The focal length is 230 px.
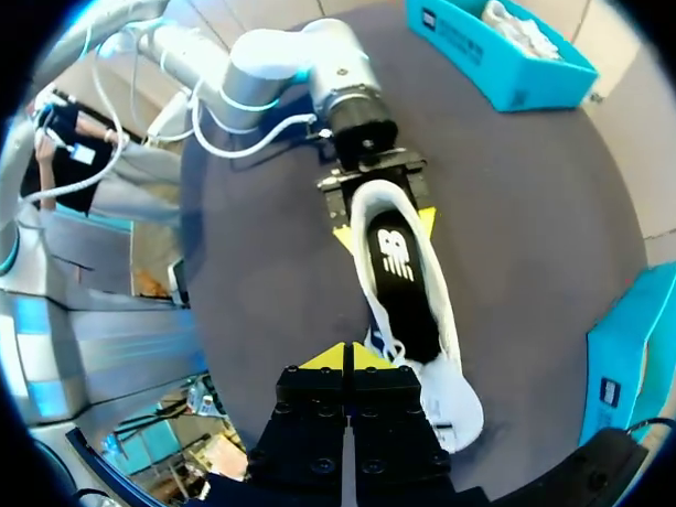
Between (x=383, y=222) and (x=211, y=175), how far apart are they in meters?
0.353

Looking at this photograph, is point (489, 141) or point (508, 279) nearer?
point (508, 279)

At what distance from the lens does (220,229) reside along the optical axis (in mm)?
366

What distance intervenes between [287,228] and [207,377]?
0.915 m

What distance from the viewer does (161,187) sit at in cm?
107.9

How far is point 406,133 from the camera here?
31.4cm

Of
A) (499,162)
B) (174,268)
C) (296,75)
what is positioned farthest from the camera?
(174,268)

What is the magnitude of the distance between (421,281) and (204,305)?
351 millimetres

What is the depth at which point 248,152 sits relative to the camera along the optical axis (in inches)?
12.85

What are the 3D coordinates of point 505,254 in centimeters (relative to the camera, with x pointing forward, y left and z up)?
(25.7, -22.7, 0.1)

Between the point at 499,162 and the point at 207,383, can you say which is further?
the point at 207,383

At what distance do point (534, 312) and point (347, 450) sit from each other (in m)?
0.344

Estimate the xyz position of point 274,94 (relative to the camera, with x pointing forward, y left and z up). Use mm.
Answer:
(263, 93, 225)

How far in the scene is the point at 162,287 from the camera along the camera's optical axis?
1.383 meters

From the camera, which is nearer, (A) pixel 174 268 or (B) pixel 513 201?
(B) pixel 513 201

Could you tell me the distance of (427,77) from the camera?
12.62 inches

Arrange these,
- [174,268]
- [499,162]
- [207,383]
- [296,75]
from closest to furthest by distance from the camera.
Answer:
[296,75]
[499,162]
[207,383]
[174,268]

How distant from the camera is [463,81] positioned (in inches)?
11.95

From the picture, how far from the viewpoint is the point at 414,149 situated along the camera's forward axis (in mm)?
307

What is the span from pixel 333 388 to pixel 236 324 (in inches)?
12.25

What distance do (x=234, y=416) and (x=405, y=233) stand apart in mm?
414

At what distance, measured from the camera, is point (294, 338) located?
307 millimetres

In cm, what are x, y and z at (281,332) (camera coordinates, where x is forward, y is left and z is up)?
(31.3, 8.1, -11.2)
